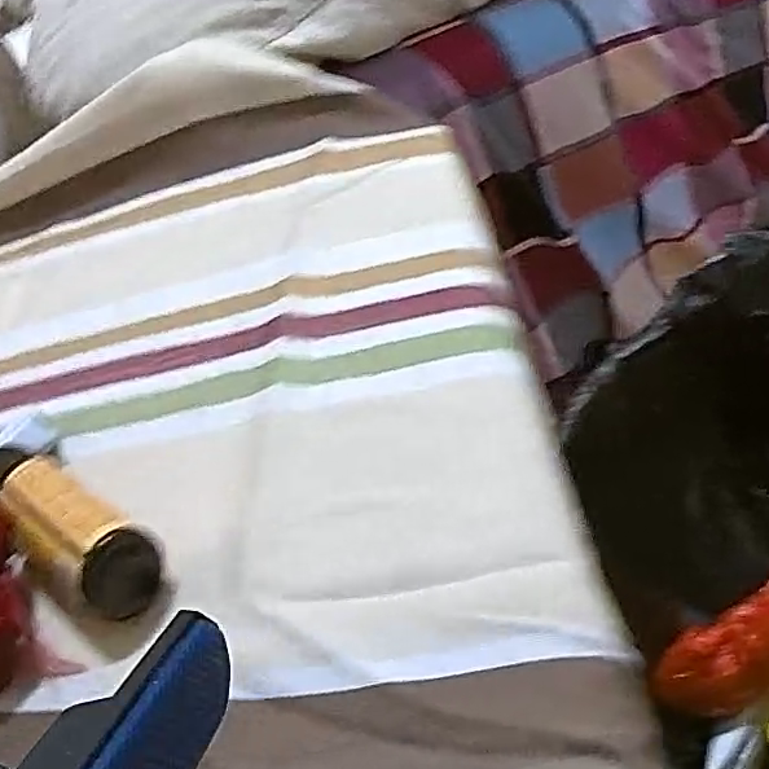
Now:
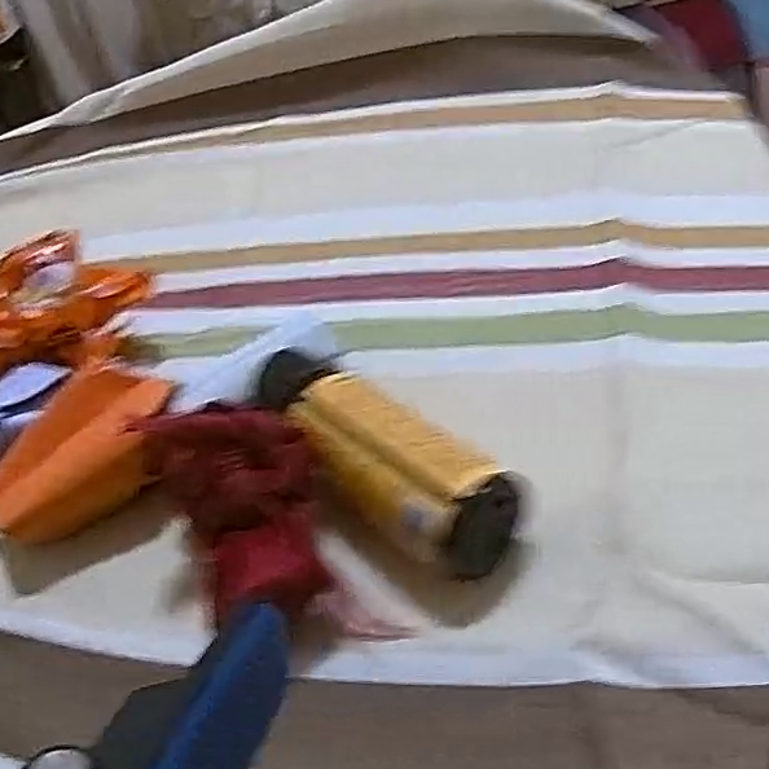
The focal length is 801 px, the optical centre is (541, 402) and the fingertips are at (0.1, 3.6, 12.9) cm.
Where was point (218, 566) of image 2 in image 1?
out of view
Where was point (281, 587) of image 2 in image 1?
out of view
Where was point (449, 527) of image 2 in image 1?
[81, 578]
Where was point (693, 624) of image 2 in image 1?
[281, 641]
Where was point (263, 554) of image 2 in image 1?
out of view
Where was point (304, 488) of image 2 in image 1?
[6, 560]
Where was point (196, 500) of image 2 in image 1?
out of view
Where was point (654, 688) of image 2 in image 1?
[249, 698]
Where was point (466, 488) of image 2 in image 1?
[93, 544]
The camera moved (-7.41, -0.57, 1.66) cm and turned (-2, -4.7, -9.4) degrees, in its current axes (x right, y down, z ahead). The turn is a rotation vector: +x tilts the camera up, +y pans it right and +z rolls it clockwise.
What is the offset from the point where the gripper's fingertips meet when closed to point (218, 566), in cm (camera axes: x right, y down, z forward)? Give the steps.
In image 1: out of view, so can't triangulate
Estimated depth ~ 14.4 cm
Right of the camera ~ -6.3 cm
Down from the camera ~ 3.2 cm
From the fingertips = (right, down, depth) - fingertips = (-6.3, 3.2, 14.4) - (0.1, 3.6, 12.9) = (-6.4, -0.4, 1.5) cm
Would the fingertips close on that exact spot? no
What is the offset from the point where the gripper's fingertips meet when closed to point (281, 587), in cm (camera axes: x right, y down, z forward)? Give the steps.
In image 1: out of view, so can't triangulate
Estimated depth ~ 13.7 cm
Right of the camera ~ -4.7 cm
Down from the camera ~ 3.3 cm
From the fingertips = (right, down, depth) - fingertips = (-4.7, 3.3, 13.7) - (0.1, 3.6, 12.9) = (-4.8, -0.3, 0.8) cm
Would the fingertips close on that exact spot? maybe
